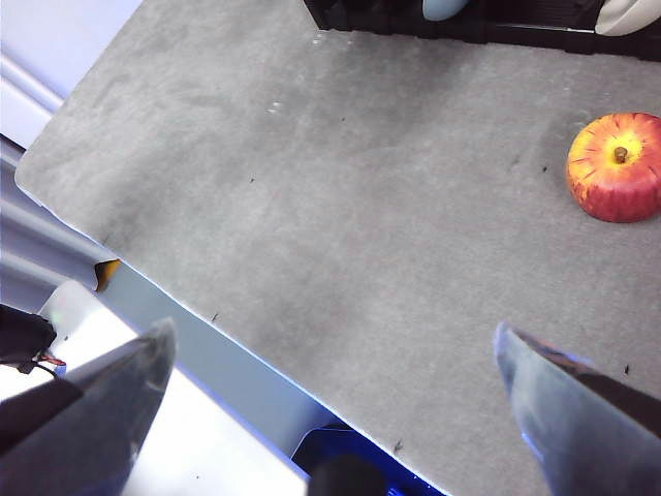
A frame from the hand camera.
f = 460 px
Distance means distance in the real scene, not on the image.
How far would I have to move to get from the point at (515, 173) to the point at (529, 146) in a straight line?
2.8 centimeters

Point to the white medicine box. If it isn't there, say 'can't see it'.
can't see it

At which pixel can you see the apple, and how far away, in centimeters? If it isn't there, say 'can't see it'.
(617, 168), 29.8 centimeters

